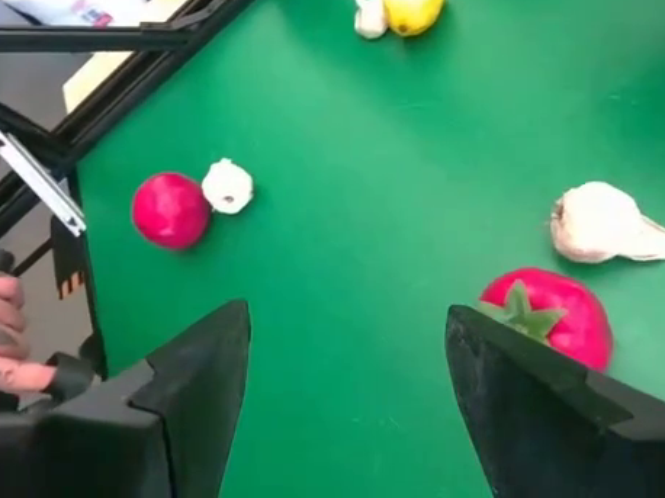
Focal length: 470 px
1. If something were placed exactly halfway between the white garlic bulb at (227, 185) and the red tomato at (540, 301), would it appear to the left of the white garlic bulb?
No.
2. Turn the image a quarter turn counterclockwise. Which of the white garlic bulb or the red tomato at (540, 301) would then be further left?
The white garlic bulb.
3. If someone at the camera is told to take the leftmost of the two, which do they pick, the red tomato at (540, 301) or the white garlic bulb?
The white garlic bulb.
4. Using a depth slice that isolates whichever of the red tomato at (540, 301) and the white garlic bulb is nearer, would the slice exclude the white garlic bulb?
Yes.
